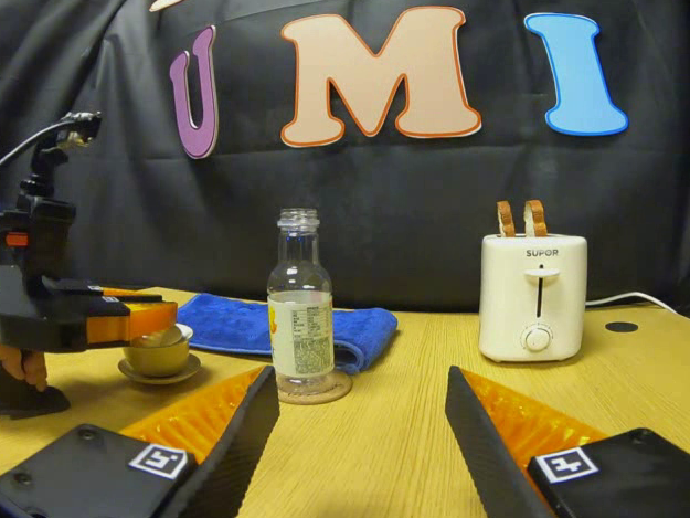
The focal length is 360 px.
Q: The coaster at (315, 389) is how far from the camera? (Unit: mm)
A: 320 millimetres
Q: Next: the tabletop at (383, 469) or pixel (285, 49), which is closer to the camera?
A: The tabletop at (383, 469)
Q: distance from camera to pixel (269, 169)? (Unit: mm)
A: 644 millimetres
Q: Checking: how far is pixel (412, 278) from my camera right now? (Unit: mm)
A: 617 millimetres
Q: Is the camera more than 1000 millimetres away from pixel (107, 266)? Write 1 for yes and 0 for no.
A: 0
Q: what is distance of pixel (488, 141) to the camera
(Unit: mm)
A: 511 millimetres
